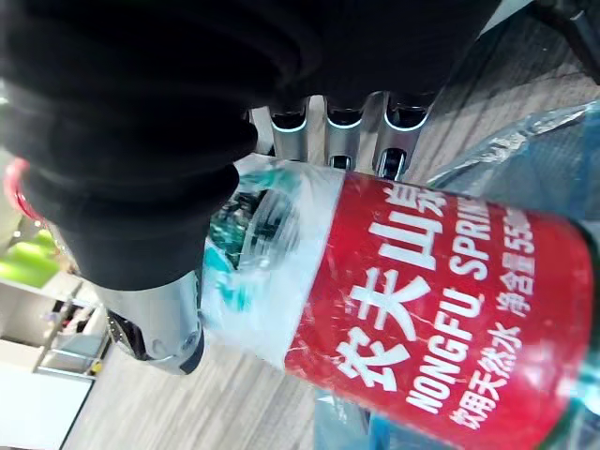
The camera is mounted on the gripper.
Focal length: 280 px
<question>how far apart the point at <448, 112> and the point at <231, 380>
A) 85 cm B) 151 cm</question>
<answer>A</answer>
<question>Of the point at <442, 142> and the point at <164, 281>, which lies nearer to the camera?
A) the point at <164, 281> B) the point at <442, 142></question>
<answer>A</answer>
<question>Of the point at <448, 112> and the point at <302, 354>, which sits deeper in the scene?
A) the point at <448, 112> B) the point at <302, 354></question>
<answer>A</answer>
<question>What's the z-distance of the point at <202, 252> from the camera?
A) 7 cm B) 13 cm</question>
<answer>A</answer>
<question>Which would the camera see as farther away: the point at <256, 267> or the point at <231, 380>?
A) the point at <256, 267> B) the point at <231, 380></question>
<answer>B</answer>
